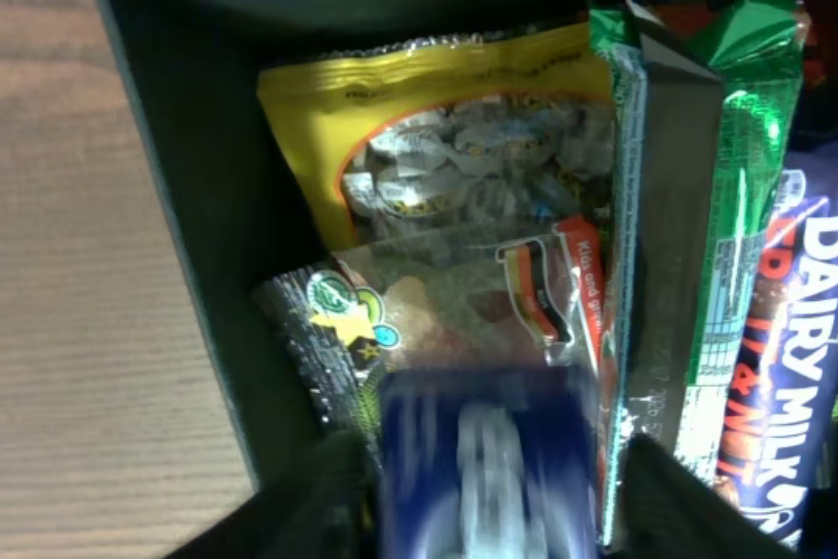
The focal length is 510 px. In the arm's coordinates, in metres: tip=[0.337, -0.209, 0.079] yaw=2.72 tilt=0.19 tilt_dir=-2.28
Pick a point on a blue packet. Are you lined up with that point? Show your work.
Blue packet: pixel (488, 429)
Where the gripper would land: (482, 457)
Error right in the image ~ 0.002 m
Error up in the image ~ 0.003 m
Image right, in the arm's axes = (cos(yaw), sin(yaw)) = (cos(2.72), sin(2.72)) = (-0.912, 0.409)
Image up, in the arm's axes = (-sin(yaw), cos(yaw)) = (-0.409, -0.912)
Move = error right * image right + error up * image up = 0.002 * (-0.912, 0.409) + 0.003 * (-0.409, -0.912) = (-0.003, -0.002) m
Goal = tip + move = (0.337, -0.209) + (-0.003, -0.002) = (0.334, -0.211) m
Length of the move = sqrt((-0.003)**2 + (-0.002)**2) = 0.004 m
Lined up (within 0.02 m)? 0.004 < 0.02, so yes
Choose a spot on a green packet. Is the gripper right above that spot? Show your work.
Green packet: pixel (705, 93)
Where the gripper would land: (482, 457)
Error right in the image ~ 0.035 m
Error up in the image ~ 0.065 m
Image right, in the arm's axes = (cos(yaw), sin(yaw)) = (cos(2.72), sin(2.72)) = (-0.912, 0.409)
Image up, in the arm's axes = (-sin(yaw), cos(yaw)) = (-0.409, -0.912)
Move = error right * image right + error up * image up = 0.035 * (-0.912, 0.409) + 0.065 * (-0.409, -0.912) = (-0.059, -0.045) m
Goal = tip + move = (0.337, -0.209) + (-0.059, -0.045) = (0.278, -0.254) m
Length of the move = sqrt((-0.059)**2 + (-0.045)**2) = 0.074 m
Lined up (within 0.02 m)? 0.074 >= 0.02, so no
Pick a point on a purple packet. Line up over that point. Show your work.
Purple packet: pixel (835, 176)
Where the gripper would land: (482, 457)
Error right in the image ~ 0.070 m
Error up in the image ~ 0.052 m
Image right, in the arm's axes = (cos(yaw), sin(yaw)) = (cos(2.72), sin(2.72)) = (-0.912, 0.409)
Image up, in the arm's axes = (-sin(yaw), cos(yaw)) = (-0.409, -0.912)
Move = error right * image right + error up * image up = 0.070 * (-0.912, 0.409) + 0.052 * (-0.409, -0.912) = (-0.085, -0.019) m
Goal = tip + move = (0.337, -0.209) + (-0.085, -0.019) = (0.252, -0.228) m
Length of the move = sqrt((-0.085)**2 + (-0.019)**2) = 0.087 m
Already lined up (within 0.02 m)? 0.087 >= 0.02, so no
